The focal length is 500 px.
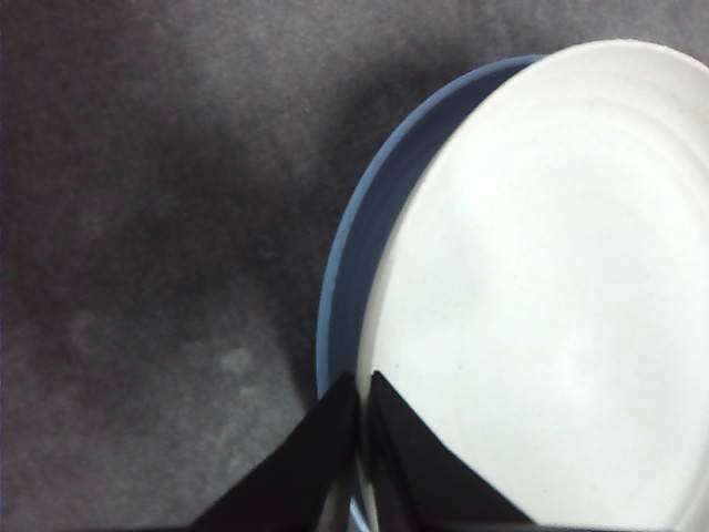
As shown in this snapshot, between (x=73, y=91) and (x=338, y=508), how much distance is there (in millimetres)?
130

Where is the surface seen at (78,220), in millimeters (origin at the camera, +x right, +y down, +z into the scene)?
(-79, -13, 140)

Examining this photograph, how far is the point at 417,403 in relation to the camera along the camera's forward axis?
135mm

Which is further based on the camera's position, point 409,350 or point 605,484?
point 605,484

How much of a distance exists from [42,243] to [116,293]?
2.3cm

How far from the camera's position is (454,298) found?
0.141m

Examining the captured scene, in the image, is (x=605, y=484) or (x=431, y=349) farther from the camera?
(x=605, y=484)

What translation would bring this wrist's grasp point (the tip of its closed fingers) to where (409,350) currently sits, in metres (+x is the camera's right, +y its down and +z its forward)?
(0.011, -0.007, 0.011)

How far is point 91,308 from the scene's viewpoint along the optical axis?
14.1cm

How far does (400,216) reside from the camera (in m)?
0.122

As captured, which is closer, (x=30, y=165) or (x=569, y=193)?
(x=30, y=165)

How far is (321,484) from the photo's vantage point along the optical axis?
0.253ft

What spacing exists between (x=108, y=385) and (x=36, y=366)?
19 millimetres

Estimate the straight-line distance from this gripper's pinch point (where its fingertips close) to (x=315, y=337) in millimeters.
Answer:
46

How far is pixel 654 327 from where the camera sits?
17.6 centimetres

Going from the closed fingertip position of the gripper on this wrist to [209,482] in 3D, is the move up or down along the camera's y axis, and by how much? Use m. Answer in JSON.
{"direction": "down", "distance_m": 0.035}

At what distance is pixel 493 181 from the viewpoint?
0.467 ft

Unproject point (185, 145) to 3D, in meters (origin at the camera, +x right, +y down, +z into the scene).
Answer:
(-0.053, -0.036, 0.152)

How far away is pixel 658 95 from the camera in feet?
0.529

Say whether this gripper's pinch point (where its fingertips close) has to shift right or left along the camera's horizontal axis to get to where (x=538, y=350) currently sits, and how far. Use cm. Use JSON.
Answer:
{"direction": "right", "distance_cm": 5.2}

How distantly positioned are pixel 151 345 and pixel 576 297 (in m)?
0.129

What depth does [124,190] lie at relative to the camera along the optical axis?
0.476 ft

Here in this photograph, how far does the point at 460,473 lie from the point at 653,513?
5.62 inches

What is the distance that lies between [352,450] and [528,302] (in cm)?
7.5

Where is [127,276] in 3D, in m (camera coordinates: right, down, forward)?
(-0.067, 0.003, 0.145)
